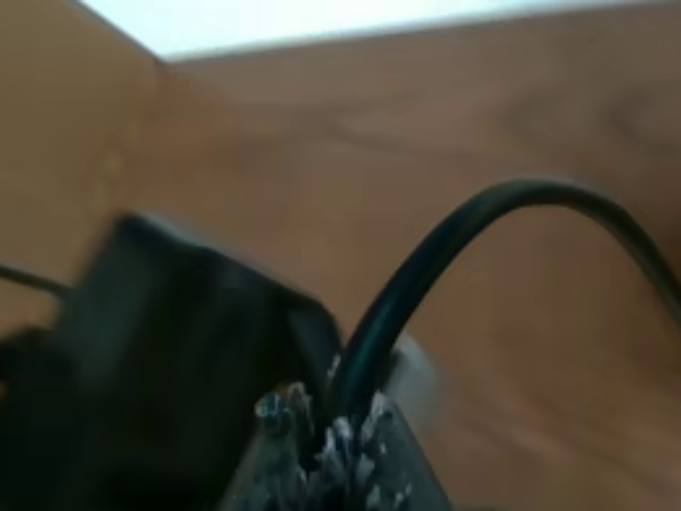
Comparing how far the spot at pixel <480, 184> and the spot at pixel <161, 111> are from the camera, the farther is the spot at pixel <161, 111>.
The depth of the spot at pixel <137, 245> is 24 cm.
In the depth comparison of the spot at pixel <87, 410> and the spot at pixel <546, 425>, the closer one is the spot at pixel <87, 410>.
